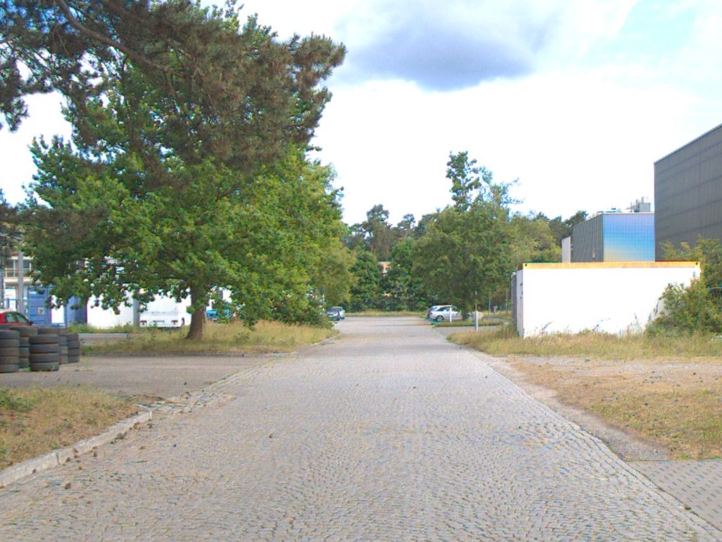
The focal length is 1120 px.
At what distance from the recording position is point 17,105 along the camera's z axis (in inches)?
830

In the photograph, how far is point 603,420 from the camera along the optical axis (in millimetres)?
14421

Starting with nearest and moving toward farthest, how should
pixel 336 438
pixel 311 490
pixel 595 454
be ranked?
pixel 311 490 < pixel 595 454 < pixel 336 438

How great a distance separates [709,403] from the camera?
16.4 meters

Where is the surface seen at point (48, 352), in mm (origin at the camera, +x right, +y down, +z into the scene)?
(-7279, 1830, 26703)

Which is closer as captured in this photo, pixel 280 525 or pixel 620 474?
pixel 280 525

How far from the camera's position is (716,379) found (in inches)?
831

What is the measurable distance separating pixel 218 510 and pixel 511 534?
2332mm

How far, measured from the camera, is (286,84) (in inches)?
697

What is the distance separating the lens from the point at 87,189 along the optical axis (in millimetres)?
35981

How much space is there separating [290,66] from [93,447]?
7.20 metres

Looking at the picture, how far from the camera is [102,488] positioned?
9.92 meters

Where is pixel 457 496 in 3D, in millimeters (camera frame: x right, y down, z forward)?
(774, 1724, 8917)

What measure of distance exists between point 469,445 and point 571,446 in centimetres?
112

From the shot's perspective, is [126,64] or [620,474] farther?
[126,64]

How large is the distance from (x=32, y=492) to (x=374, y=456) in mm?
3305

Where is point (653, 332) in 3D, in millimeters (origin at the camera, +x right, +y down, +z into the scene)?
(9630, 1914, 36276)

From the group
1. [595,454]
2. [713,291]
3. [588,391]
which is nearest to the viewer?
[595,454]

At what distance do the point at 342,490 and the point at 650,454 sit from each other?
11.8 ft

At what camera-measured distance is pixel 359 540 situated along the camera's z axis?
24.3ft

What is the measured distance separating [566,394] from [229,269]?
62.5 ft

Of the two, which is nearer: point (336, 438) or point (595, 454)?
point (595, 454)

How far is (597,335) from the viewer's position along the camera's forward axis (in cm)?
3554
